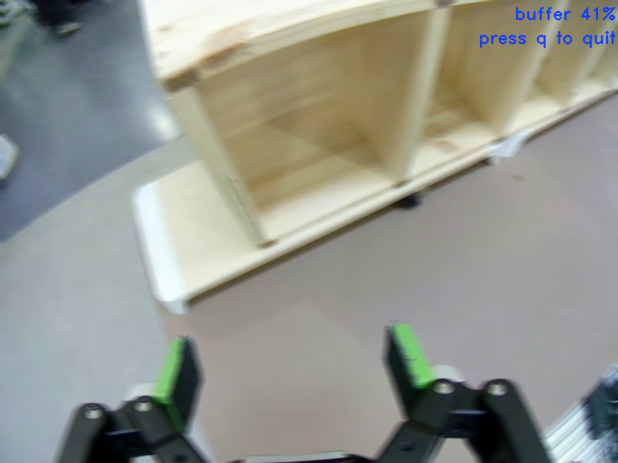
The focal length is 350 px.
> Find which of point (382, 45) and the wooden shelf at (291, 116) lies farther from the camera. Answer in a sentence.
Of point (382, 45) and the wooden shelf at (291, 116), the camera is farther from the wooden shelf at (291, 116).
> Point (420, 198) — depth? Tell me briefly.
The range from the camera to point (420, 198) is 50.4cm.
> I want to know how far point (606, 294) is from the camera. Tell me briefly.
The estimated depth of point (606, 294) from the camera is 41.2cm.
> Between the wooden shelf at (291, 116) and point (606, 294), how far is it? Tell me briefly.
From point (606, 294) to the wooden shelf at (291, 116) it is 58.4cm.
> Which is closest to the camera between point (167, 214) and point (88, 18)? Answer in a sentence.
Weighing point (167, 214) against point (88, 18) for camera distance, the nearer is point (167, 214).
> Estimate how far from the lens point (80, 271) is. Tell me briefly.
Point (80, 271) lies at roughly 139.9cm from the camera.
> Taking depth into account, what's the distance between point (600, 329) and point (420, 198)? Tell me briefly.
The distance of point (600, 329) from point (420, 198) is about 36.7cm.
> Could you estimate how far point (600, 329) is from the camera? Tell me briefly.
Along the camera's viewing axis, point (600, 329) is 39.4cm out.
